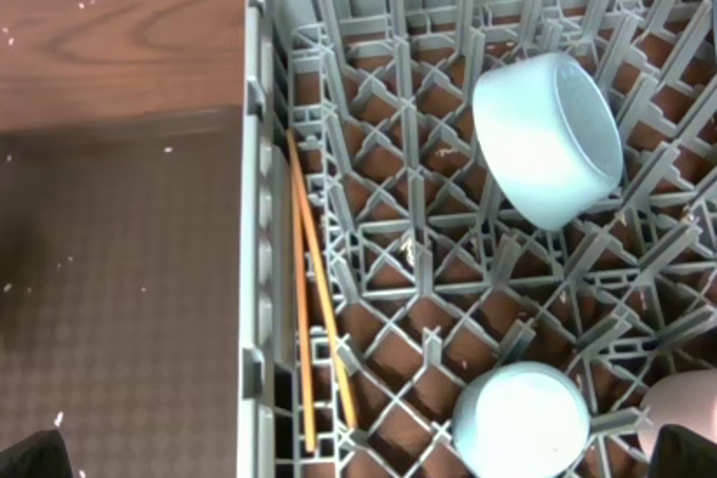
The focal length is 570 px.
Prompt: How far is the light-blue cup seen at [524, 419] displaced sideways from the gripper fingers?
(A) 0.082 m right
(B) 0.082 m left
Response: (A) 0.082 m right

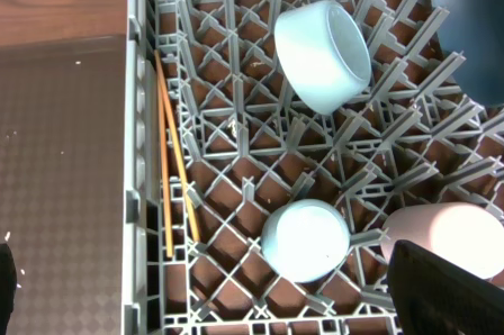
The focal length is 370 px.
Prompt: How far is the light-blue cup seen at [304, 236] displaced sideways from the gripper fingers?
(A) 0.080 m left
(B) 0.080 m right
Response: (B) 0.080 m right

